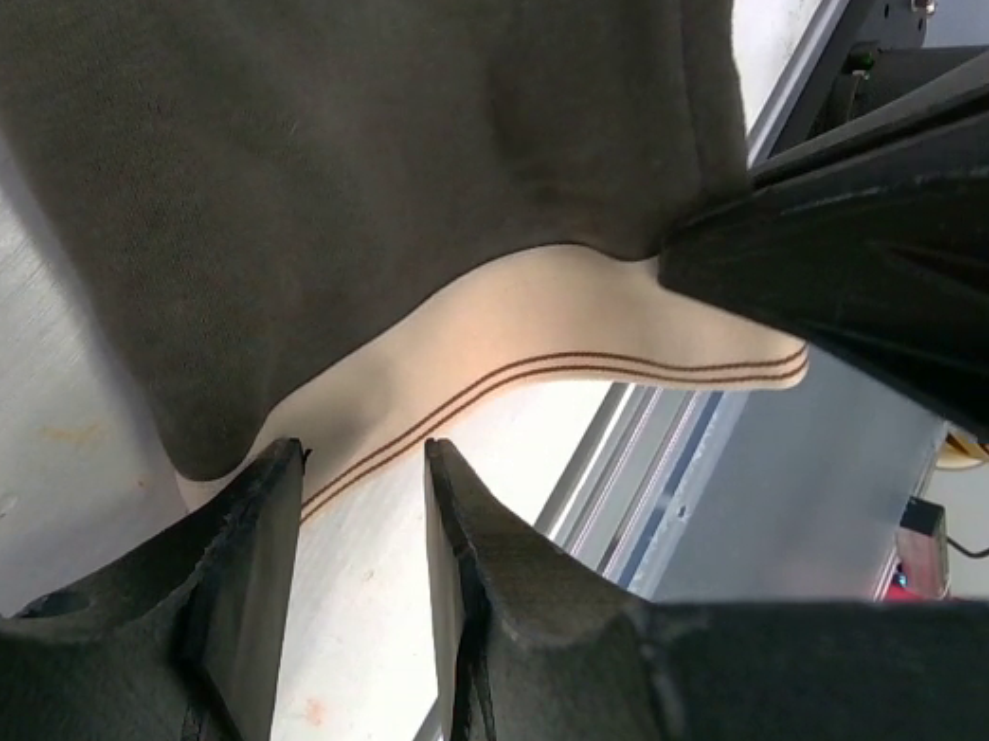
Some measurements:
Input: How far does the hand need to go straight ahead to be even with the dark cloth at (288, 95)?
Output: ~3.6 centimetres
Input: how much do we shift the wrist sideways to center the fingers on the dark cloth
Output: left by 1.2 centimetres
